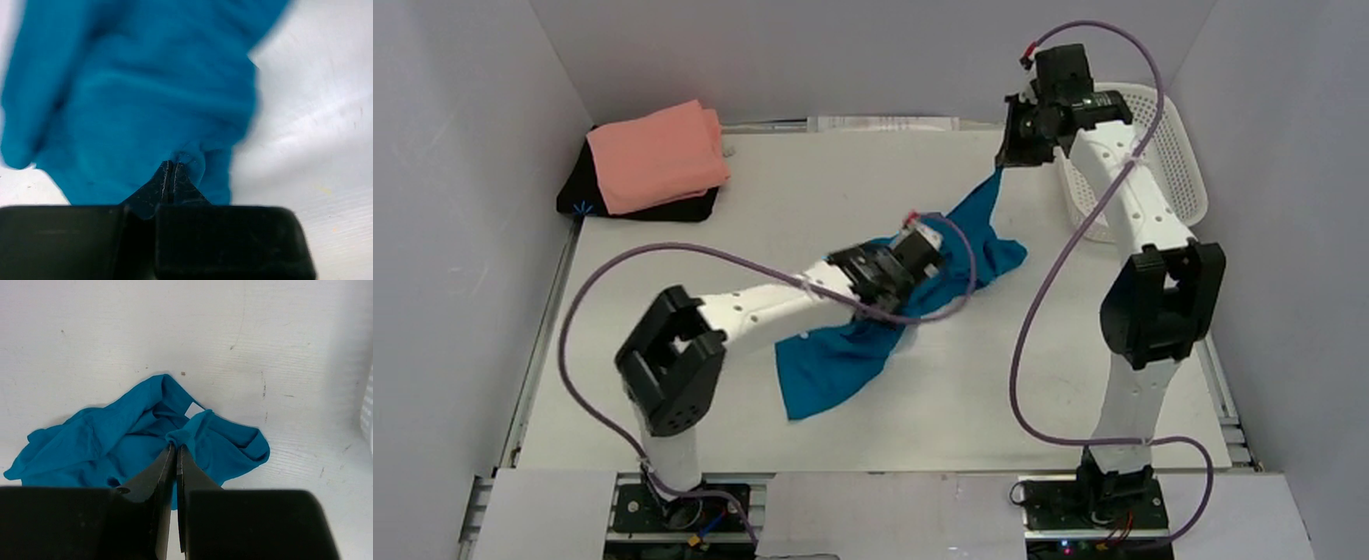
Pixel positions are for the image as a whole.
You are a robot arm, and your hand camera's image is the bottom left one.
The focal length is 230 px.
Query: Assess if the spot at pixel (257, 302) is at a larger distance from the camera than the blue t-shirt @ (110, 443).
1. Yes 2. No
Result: 2
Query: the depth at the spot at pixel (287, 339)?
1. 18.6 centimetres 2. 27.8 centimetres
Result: 2
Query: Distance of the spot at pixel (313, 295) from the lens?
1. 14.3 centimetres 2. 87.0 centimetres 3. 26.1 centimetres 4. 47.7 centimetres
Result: 3
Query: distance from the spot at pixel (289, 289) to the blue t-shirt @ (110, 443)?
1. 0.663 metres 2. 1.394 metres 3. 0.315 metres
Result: 3
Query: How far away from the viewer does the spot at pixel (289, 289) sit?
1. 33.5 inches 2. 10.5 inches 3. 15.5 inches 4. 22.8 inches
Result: 2
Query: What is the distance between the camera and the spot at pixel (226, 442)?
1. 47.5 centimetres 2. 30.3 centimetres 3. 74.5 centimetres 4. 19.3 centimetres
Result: 2
